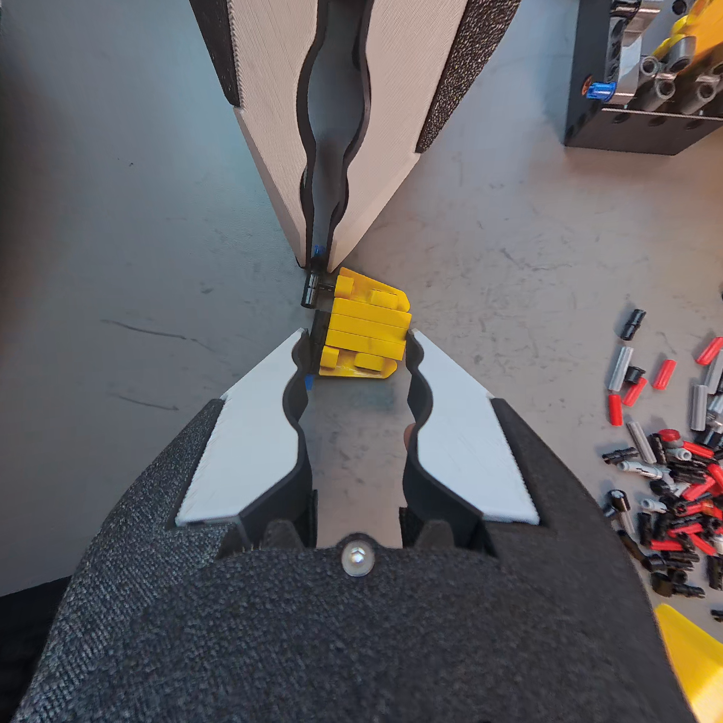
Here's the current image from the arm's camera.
Q1. Distance of point (x=681, y=575) relative to the black connector near (x=313, y=287), in inches? Answer in a sentence.
A1. Going straight from the black connector near (x=313, y=287) to point (x=681, y=575) covers 9.6 in.

Q2. What's nearer the camera in this picture, point (x=288, y=359) or the black connector near (x=313, y=287)? Answer in a sentence.
A2. Looking at point (x=288, y=359) and the black connector near (x=313, y=287), the camera sits closer to point (x=288, y=359).

Q3. Report the depth value at point (x=681, y=575). Answer in inches. Answer in a sentence.
A3. The camera is separated from point (x=681, y=575) by 6.3 in.

Q4. Roughly how far is point (x=634, y=346) from point (x=512, y=266) in the actual scene, in inches? Answer in a sentence.
A4. A string stretched from point (x=634, y=346) to point (x=512, y=266) would measure 3.0 in.

Q5. Which is closer: point (x=119, y=664), point (x=212, y=270)? Answer in a sentence.
A5. Comparing point (x=119, y=664) with point (x=212, y=270), the nearer to the camera is point (x=119, y=664).

Q6. What's the depth to point (x=634, y=346), in inches? Answer in a sentence.
A6. The camera sees point (x=634, y=346) at a depth of 6.2 in.

